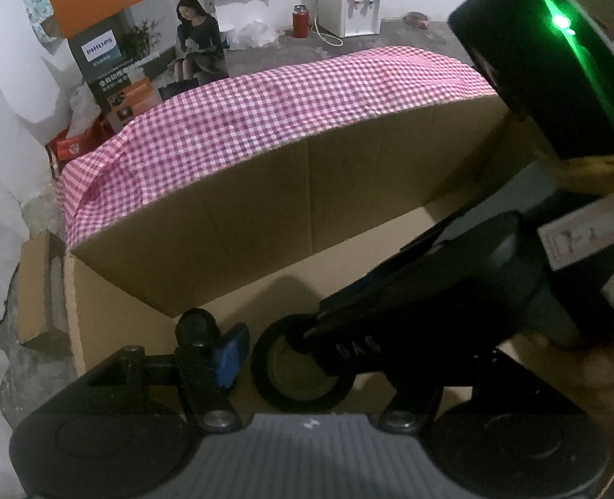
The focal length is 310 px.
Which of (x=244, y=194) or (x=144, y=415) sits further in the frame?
(x=244, y=194)

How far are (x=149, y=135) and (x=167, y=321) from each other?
0.194 metres

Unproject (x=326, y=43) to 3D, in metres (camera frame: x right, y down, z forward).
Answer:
(0.096, -1.027, 1.269)

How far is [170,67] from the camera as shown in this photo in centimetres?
76.9

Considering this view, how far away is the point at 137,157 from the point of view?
0.265 m

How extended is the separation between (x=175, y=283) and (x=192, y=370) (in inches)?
4.07

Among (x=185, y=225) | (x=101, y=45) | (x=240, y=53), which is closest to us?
(x=185, y=225)

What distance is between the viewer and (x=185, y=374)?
3.10 inches

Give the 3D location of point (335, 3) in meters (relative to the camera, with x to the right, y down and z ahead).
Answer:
(0.138, -1.244, 1.171)

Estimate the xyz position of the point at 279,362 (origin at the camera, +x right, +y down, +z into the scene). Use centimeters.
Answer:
(-1.8, 7.2, 18.5)

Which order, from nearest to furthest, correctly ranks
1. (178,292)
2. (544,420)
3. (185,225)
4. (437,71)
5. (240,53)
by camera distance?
(544,420) → (185,225) → (178,292) → (437,71) → (240,53)

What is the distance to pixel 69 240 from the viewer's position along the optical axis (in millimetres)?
239

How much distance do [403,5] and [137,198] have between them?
2.017 m

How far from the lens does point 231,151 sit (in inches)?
11.01

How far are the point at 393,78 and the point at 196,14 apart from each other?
73.5cm

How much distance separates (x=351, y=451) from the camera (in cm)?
4.9

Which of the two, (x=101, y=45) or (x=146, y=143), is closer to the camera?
(x=146, y=143)

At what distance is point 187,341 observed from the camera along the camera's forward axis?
0.187 meters

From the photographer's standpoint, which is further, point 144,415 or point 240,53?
point 240,53

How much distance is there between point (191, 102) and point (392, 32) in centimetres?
166.0

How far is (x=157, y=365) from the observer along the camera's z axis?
8.8 centimetres

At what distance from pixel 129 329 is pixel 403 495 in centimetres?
14.8

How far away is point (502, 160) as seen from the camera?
21.9cm
